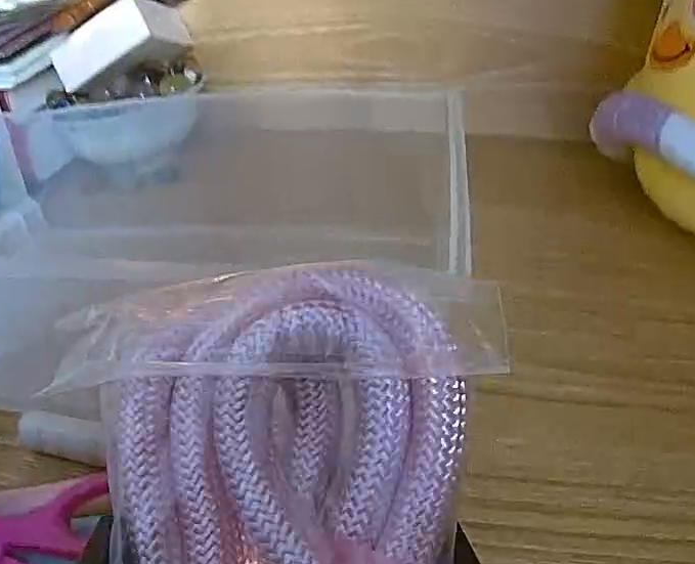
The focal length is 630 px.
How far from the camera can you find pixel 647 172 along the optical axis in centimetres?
30.2

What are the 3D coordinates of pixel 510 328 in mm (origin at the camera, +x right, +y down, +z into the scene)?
(68, 18, 258)

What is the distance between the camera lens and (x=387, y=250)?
12.12 inches

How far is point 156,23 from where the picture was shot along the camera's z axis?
373mm

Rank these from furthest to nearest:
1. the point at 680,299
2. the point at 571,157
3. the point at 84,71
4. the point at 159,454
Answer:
the point at 571,157 > the point at 84,71 > the point at 680,299 > the point at 159,454

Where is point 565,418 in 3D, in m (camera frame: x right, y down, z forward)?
(0.080, 0.047, 0.215)

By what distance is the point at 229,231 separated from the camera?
0.332 m

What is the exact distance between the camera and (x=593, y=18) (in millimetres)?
371

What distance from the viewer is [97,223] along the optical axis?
34.6 centimetres

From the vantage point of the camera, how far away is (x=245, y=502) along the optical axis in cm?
8.9

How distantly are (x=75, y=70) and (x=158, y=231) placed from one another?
139mm

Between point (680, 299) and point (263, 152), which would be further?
point (263, 152)

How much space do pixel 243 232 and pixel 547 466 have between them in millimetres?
200

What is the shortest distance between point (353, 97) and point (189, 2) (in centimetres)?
20.3

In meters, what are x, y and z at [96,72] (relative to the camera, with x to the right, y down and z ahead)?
(-0.157, -0.141, 0.372)

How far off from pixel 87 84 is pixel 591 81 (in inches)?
13.12

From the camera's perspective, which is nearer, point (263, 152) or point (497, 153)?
point (263, 152)

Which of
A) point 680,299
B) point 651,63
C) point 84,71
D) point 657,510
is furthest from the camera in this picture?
point 84,71

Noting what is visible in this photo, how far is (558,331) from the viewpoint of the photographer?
0.840ft

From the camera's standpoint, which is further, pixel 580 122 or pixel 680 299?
pixel 580 122

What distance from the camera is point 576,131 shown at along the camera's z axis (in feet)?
1.372

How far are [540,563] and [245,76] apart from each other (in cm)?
37.9

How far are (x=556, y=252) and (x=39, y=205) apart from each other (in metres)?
0.293
